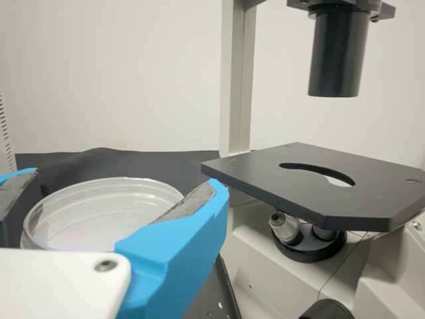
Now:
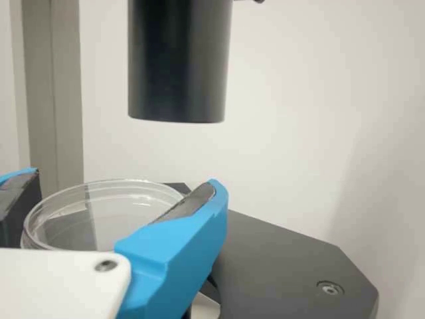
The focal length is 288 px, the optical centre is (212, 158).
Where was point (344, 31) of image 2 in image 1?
out of view
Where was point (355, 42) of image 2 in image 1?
out of view
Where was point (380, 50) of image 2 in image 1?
out of view
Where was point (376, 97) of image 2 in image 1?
out of view
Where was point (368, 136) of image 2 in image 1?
out of view
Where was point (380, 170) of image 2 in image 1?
out of view
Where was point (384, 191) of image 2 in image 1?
out of view
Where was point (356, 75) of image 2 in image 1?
out of view
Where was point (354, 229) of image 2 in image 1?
out of view
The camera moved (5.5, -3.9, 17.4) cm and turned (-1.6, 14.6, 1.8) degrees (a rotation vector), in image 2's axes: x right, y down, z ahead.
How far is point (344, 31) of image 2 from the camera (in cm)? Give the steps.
Same point in image 1: out of view, so can't triangulate
Estimated depth: about 30.5 cm
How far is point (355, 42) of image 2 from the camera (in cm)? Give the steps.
Same point in image 1: out of view, so can't triangulate
Estimated depth: about 30.1 cm
